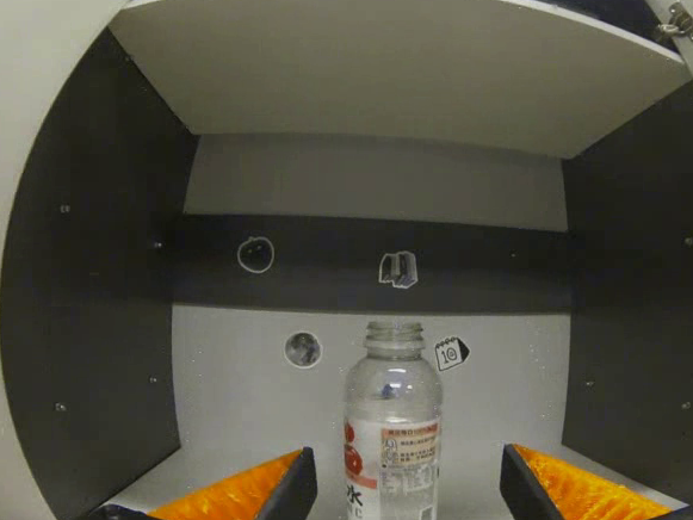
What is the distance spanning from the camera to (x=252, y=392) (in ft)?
1.29

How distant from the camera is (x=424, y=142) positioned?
16.77 inches

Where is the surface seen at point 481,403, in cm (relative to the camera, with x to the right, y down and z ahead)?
(14.9, 18.7, 39.3)

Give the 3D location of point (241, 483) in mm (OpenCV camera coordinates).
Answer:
(-43, 88, 114)

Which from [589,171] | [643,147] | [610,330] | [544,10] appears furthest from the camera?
[589,171]

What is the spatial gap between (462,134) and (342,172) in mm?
142

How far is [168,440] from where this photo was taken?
1.159 ft

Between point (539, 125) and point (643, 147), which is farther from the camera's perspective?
point (539, 125)

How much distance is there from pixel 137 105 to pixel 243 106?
0.393 ft

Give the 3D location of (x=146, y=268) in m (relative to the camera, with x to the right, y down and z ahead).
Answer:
(-0.198, 0.006, 0.341)

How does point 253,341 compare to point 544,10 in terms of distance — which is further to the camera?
point 253,341

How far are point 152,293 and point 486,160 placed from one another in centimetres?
40.5

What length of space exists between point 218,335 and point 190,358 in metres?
0.05

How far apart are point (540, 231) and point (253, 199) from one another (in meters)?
0.33

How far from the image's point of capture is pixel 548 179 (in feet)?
1.40

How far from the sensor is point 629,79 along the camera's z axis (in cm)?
23.2

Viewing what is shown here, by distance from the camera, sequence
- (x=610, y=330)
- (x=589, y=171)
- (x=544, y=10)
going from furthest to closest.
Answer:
(x=589, y=171), (x=610, y=330), (x=544, y=10)

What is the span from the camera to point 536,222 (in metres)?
0.42

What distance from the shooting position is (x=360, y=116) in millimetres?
384

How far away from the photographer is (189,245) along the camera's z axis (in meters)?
0.41

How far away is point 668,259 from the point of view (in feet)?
0.79

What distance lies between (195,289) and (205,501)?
0.33 metres

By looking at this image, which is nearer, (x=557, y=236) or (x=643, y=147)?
(x=643, y=147)
